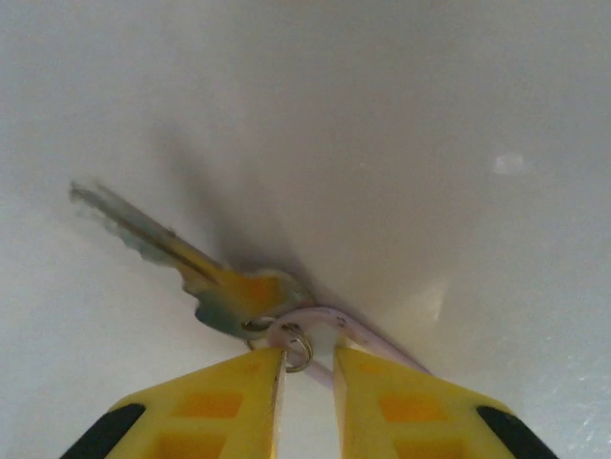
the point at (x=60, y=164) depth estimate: 7.3 centimetres
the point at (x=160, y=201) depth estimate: 7.4 centimetres
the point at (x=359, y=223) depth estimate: 7.1 centimetres
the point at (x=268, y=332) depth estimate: 8.7 centimetres
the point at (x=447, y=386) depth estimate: 7.1 centimetres
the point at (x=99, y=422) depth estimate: 5.9 centimetres
